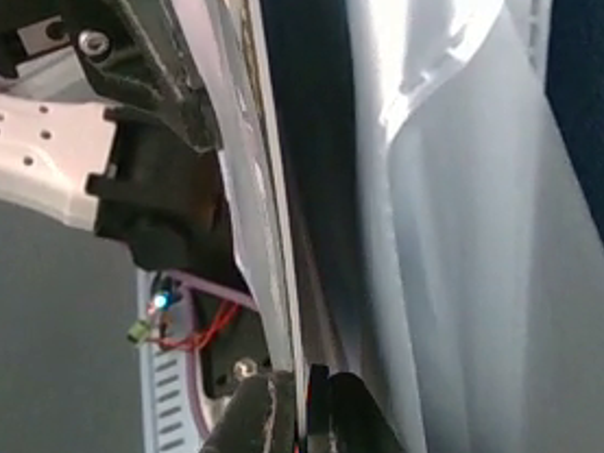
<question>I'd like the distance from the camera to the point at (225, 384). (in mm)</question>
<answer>570</answer>
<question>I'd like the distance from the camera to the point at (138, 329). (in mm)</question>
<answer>578</answer>
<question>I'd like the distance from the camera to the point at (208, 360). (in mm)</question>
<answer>580</answer>
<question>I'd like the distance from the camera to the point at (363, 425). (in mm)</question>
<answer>79</answer>
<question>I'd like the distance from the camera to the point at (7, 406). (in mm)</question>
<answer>665</answer>
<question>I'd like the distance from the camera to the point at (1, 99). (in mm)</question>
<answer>484</answer>
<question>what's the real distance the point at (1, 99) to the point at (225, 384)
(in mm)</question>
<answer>229</answer>
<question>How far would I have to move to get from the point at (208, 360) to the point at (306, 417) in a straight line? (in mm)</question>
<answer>505</answer>
